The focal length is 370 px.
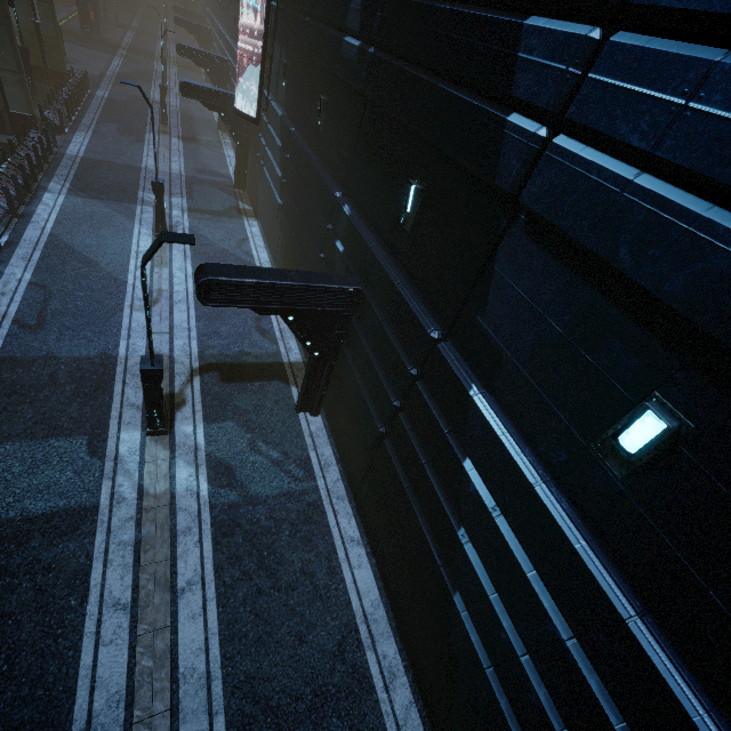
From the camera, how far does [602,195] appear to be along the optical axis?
12.3 feet

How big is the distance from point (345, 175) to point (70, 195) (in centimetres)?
1501

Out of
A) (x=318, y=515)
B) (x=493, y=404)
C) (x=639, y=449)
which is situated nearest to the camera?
(x=639, y=449)

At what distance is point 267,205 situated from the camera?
18.6m

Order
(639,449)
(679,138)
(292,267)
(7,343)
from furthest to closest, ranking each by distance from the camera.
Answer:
1. (292,267)
2. (7,343)
3. (639,449)
4. (679,138)

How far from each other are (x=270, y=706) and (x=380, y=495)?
4.32 meters

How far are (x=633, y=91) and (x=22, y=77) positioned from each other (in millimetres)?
26856

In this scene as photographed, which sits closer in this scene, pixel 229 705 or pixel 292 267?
pixel 229 705

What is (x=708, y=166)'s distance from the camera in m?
3.00

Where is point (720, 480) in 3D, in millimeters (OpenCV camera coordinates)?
(3072, 994, 3166)

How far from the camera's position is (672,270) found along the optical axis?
3248 mm

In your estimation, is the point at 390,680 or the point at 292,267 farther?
the point at 292,267

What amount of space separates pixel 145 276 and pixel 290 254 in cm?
877

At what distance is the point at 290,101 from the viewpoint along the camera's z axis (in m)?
14.4

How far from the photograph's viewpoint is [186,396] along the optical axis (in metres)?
11.0

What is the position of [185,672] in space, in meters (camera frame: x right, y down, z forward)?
(-3.31, 5.65, 6.73)

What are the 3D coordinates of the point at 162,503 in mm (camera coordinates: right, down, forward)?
(-4789, 3251, 8633)

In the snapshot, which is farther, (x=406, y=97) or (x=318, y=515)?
(x=318, y=515)

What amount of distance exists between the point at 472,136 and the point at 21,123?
2364 cm

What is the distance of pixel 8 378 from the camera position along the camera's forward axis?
9.72 meters

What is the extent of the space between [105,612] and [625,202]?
408 inches

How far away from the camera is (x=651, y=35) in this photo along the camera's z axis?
351 centimetres

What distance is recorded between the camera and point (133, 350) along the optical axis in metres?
11.6
